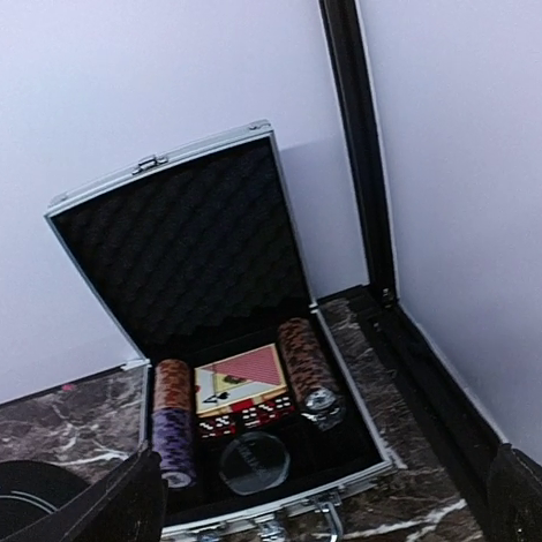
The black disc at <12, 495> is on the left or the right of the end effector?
left
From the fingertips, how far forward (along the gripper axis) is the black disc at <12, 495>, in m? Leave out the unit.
0.098
